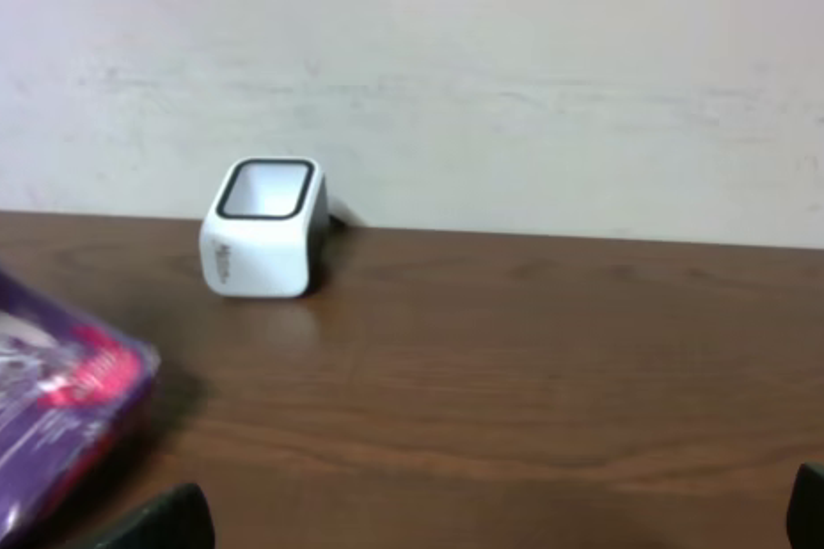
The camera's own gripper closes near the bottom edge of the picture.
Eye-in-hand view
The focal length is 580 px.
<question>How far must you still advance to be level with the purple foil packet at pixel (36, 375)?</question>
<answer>Approx. 7.3 inches.</answer>
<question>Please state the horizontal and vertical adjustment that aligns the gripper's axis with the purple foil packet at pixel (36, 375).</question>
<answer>Move the gripper 9.3 inches to the left and 3.2 inches down.</answer>
